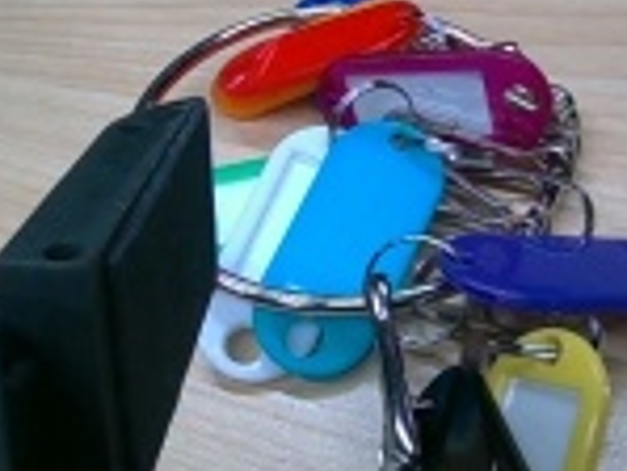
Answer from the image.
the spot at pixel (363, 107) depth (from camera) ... 0.17m
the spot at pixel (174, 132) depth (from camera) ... 0.09m
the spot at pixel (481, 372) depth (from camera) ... 0.14m
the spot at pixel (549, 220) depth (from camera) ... 0.16m
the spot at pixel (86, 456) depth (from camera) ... 0.08m
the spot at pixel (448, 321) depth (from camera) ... 0.15m
